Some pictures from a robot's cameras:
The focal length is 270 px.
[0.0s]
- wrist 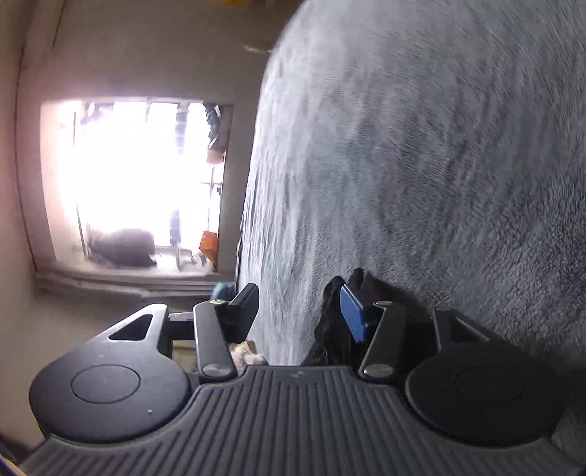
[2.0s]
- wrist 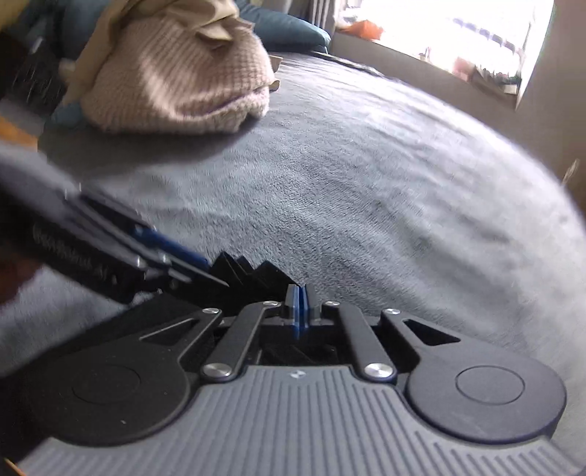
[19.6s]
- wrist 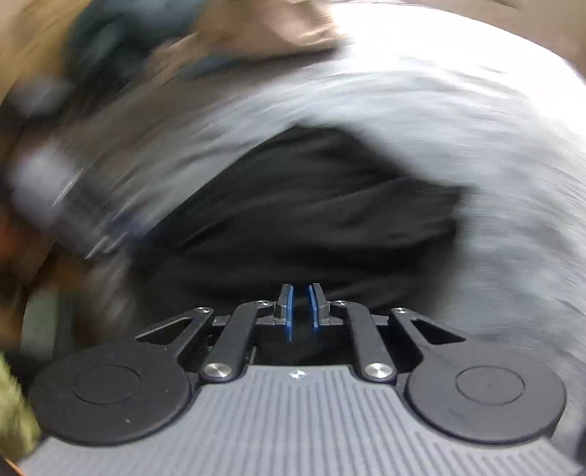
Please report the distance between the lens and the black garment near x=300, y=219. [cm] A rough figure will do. 23
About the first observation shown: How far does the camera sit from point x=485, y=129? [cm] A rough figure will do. 10
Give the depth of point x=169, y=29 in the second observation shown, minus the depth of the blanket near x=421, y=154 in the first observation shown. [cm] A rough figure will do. 15
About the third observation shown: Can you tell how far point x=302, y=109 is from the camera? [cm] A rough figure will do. 37
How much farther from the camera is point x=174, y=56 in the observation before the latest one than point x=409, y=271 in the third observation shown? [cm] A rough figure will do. 12
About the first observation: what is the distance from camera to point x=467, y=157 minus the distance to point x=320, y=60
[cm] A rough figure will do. -23
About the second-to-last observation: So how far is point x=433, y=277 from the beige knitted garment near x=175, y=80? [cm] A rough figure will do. 42
